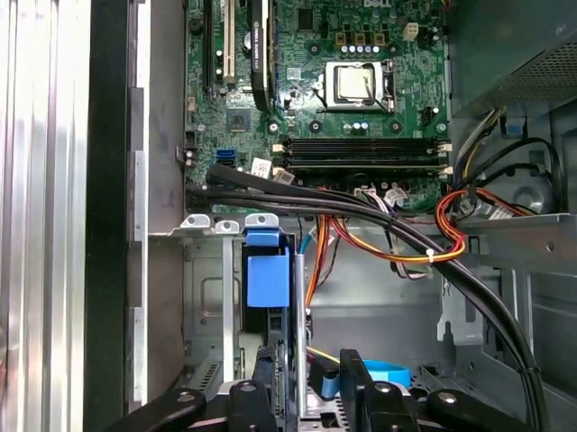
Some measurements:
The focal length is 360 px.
Q1. Need to know the nearer one: the spot at pixel x=9, y=229 or the disk at x=269, y=298.
[1] the disk at x=269, y=298 [2] the spot at pixel x=9, y=229
A1. 1

Q2. Need to know the nearer one: the spot at pixel x=306, y=190 or the spot at pixel x=547, y=157.
[1] the spot at pixel x=306, y=190 [2] the spot at pixel x=547, y=157
A2. 1

Q3. Estimate, in the real 3D scene, the distance from the spot at pixel x=9, y=229 to the disk at x=269, y=298.
[1] 44.6 cm [2] 30.2 cm [3] 20.5 cm [4] 13.9 cm
A3. 2

Q4. Tell me the distance from the viewpoint to the spot at pixel x=43, y=150.
[1] 14.5 cm [2] 34.2 cm [3] 22.3 cm
A4. 2

Q5. More than 80 cm between the camera and the spot at pixel x=37, y=250?
[1] Yes [2] No
A5. 2

Q6. does the spot at pixel x=481, y=149 sit further than 80 cm away from the lens
[1] Yes [2] No
A6. 2

